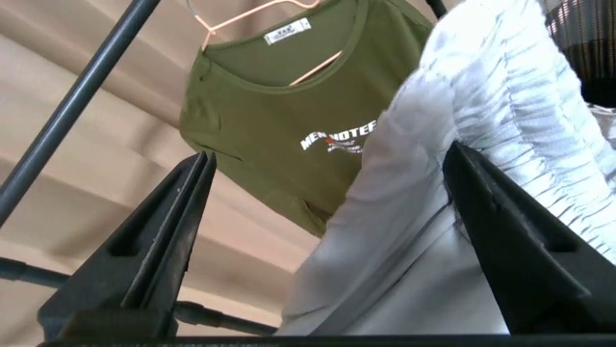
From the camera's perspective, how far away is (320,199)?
720 millimetres

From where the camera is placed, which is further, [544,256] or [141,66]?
[141,66]

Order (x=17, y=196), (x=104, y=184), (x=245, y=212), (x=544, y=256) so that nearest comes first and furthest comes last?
1. (x=544, y=256)
2. (x=17, y=196)
3. (x=104, y=184)
4. (x=245, y=212)

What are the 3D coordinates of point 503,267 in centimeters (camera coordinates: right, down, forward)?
(7.4, 3.6, 11.6)

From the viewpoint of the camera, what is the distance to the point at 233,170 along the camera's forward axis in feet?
2.07

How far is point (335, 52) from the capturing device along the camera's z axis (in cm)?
43.1

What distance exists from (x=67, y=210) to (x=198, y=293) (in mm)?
308

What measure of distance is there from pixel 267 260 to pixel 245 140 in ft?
1.45

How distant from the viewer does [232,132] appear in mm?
551

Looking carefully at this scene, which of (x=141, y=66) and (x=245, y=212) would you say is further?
(x=245, y=212)

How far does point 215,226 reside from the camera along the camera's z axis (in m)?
0.75

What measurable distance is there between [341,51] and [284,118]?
0.14 m

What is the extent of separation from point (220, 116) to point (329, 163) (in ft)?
0.74

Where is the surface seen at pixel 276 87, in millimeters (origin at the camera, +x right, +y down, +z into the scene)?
(-44, -128, 474)

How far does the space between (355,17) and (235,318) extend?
53.6cm

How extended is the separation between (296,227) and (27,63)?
0.61 meters

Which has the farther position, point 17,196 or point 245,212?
point 245,212

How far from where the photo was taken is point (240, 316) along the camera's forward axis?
0.79m

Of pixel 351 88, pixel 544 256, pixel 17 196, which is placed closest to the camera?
pixel 544 256

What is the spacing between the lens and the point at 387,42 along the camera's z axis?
0.41 metres

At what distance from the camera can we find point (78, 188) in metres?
0.57

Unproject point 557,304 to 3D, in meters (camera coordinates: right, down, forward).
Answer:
(0.076, 0.040, 0.093)

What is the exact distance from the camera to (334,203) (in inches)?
29.02
